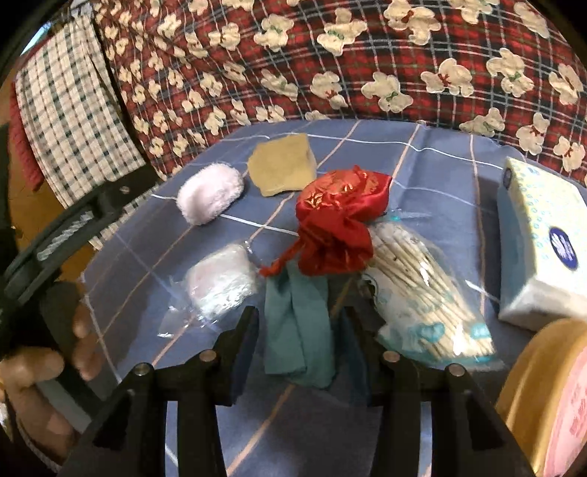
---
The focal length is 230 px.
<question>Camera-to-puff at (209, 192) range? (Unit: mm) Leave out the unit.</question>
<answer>217</answer>
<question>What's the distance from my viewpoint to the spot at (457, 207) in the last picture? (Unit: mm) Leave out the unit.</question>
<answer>158</answer>
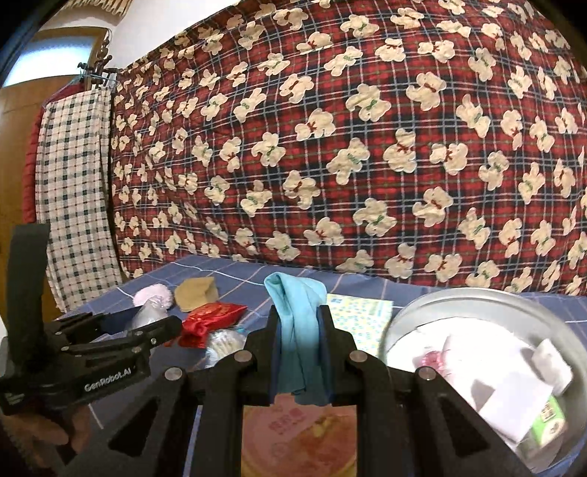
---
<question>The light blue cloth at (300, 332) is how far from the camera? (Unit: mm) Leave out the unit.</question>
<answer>101</answer>
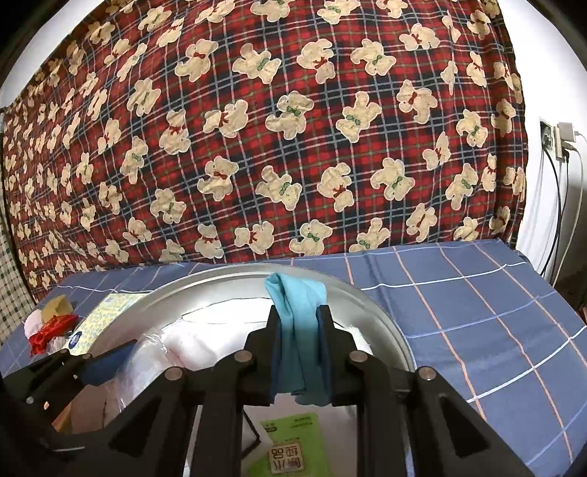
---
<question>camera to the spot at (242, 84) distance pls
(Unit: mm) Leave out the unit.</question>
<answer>282</answer>
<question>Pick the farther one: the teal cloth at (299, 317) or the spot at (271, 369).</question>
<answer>teal cloth at (299, 317)</answer>
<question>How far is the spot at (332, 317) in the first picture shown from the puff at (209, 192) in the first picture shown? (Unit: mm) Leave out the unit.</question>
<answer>169</answer>
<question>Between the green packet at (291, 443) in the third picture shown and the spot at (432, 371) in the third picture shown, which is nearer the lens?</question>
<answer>spot at (432, 371) in the third picture shown</answer>
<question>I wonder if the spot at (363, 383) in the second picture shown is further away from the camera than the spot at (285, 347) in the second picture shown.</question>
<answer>no</answer>
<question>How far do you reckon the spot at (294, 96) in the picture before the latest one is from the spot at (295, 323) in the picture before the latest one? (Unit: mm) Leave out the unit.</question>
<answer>413</answer>
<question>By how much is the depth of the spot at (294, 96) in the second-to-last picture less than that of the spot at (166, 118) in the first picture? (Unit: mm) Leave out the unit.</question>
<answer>182</answer>
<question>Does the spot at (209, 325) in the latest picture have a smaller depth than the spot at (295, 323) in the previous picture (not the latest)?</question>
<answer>no</answer>
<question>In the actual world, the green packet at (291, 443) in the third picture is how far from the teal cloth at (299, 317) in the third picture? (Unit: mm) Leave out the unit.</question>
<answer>86</answer>
